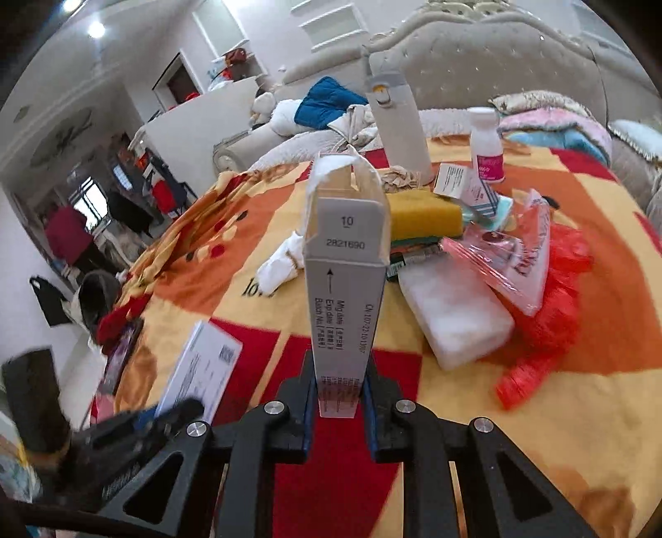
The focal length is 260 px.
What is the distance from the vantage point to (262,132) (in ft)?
4.99

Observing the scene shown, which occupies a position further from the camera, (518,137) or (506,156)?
(518,137)

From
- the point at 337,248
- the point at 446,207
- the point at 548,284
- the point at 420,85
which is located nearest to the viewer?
the point at 337,248

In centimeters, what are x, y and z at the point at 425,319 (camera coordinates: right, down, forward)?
(6.3, 1.8, 16.5)

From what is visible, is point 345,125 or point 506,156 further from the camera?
point 345,125

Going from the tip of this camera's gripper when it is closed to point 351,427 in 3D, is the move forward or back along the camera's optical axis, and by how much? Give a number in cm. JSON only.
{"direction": "forward", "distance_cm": 2.7}

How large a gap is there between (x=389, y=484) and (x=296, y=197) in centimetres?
44.5

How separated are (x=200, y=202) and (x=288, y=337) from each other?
0.45 meters

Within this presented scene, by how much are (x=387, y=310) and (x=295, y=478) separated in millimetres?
152

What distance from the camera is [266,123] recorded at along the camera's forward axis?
5.375 ft

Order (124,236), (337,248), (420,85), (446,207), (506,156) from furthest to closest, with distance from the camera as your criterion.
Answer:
(124,236), (420,85), (506,156), (446,207), (337,248)

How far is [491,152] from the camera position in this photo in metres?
0.25

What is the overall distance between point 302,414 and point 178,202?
166.3 centimetres

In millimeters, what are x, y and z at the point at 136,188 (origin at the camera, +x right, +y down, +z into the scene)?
(-2401, -1290, 2243)

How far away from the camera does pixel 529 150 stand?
310mm

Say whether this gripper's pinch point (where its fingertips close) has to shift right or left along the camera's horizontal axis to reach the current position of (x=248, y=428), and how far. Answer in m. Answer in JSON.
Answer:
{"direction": "left", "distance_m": 0.026}

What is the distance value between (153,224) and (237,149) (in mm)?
2081

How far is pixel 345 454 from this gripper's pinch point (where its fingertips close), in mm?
70

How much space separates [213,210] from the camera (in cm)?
52.5

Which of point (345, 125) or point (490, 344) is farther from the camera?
point (345, 125)

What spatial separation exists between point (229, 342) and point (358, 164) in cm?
18.5

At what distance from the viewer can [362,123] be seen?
3.536 feet

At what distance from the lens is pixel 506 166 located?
0.29 meters

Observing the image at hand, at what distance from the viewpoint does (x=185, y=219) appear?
0.47 meters

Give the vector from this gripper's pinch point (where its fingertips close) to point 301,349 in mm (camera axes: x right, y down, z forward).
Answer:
(-29, 13, 89)

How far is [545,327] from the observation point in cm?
11.8

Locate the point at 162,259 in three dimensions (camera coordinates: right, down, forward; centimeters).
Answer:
(-35.2, -7.0, 44.2)
